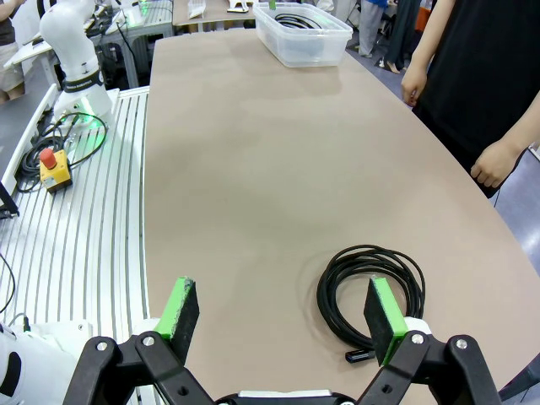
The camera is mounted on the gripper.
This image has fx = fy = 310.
In this image, the depth of the yellow box at (x=52, y=166) is roughly 59.5 centimetres.
In this image, the depth of pixel (x=102, y=189) is roughly 64.3 centimetres.
From the camera, pixel (x=52, y=94) is more distant than pixel (x=455, y=55) by 26.5 centimetres.
Pixel (x=433, y=221) is at a depth of 44.3 centimetres.
Pixel (x=363, y=61) is farther from the camera than pixel (x=359, y=318) by 282.1 centimetres.
